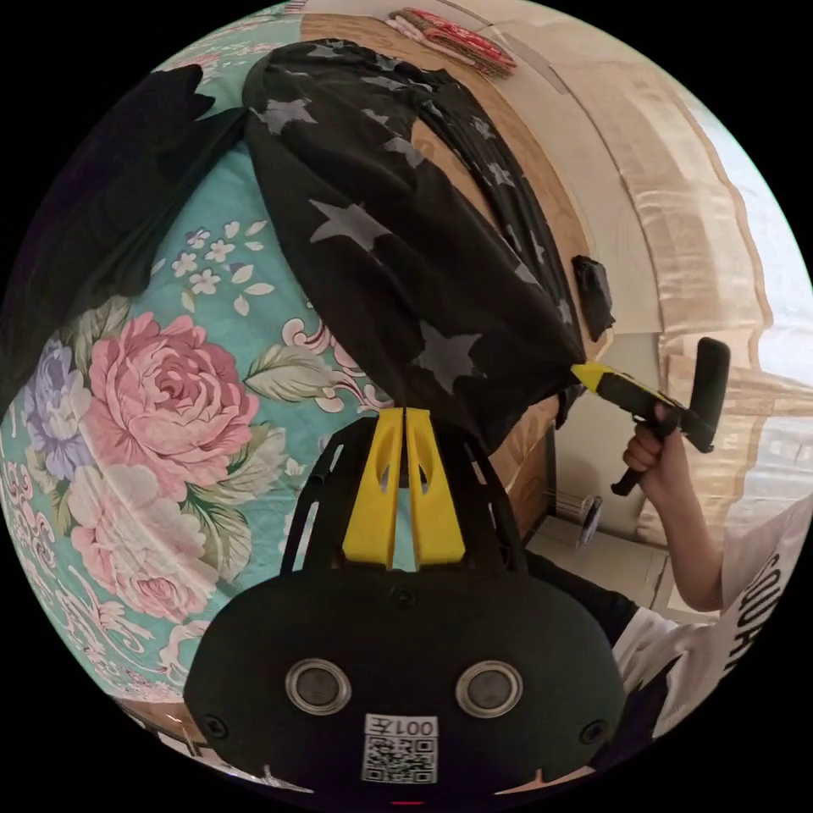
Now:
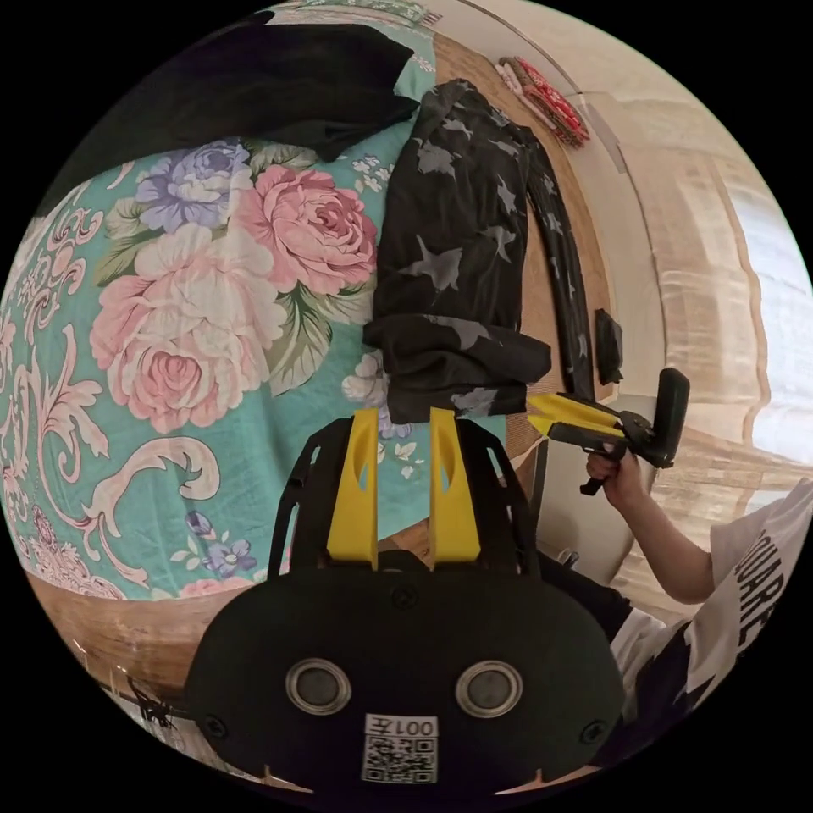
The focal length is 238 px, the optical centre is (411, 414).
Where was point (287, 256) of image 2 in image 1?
[161, 461]
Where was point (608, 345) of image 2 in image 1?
[594, 296]
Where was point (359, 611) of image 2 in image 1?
on the gripper
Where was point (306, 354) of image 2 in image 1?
[234, 543]
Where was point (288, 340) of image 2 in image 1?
[213, 540]
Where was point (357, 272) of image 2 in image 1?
[235, 431]
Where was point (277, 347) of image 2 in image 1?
[209, 549]
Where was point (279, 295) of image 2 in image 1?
[180, 505]
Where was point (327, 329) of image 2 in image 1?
[238, 514]
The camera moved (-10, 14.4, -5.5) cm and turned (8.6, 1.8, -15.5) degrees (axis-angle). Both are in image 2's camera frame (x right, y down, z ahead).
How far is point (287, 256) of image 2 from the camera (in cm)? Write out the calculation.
Same point in image 1: (161, 461)
Lens distortion: too large to triangulate
Estimated depth ≈ 17.1 cm
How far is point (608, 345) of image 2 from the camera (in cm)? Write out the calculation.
Same point in image 1: (594, 296)
Lens distortion: too large to triangulate
Estimated depth ≈ 68.1 cm
